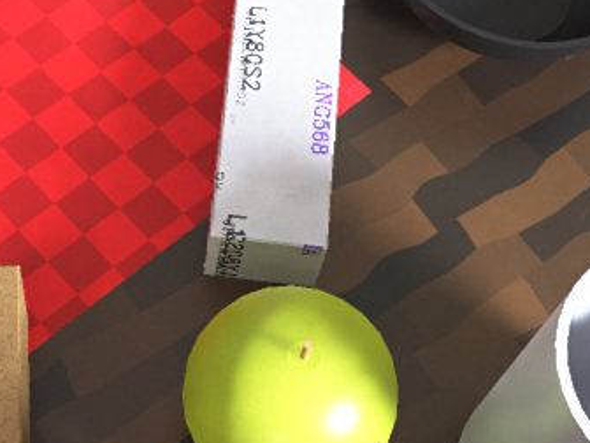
<question>What's the camera depth reading for point (273, 282)?</question>
<answer>48 centimeters</answer>
<question>What's the range from the camera to point (111, 243)?</question>
<answer>48 centimeters</answer>
<question>Farther one, point (308, 324) or point (378, 25)?</question>
<answer>point (378, 25)</answer>
<question>is the camera less than 100 centimeters away from point (320, 275)
Yes or no?</question>
<answer>yes</answer>
<question>How far away from the viewer does point (37, 348) sit?</question>
<answer>46 centimeters</answer>
<question>Camera distance of point (374, 347)?</question>
<answer>41 centimeters</answer>
<question>Quick check: how far is point (378, 25) from point (37, 348)?</question>
<answer>21 centimeters</answer>
<question>How long would a straight line from point (320, 275) to point (273, 282) be?</question>
<answer>2 centimeters</answer>
